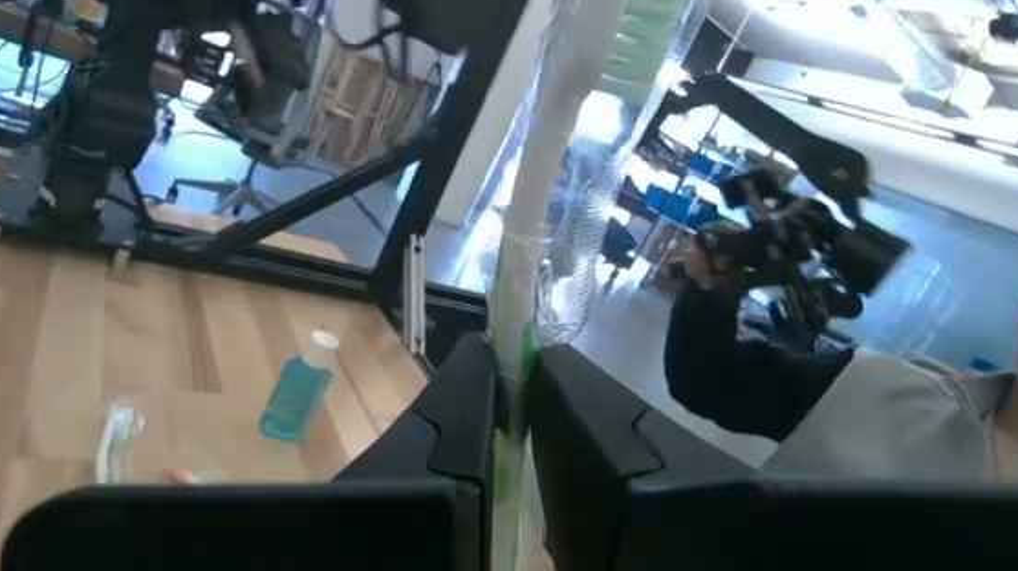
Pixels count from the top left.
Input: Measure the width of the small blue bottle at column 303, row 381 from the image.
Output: 1.4 in
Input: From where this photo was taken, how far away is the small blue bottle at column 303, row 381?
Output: 17.4 in
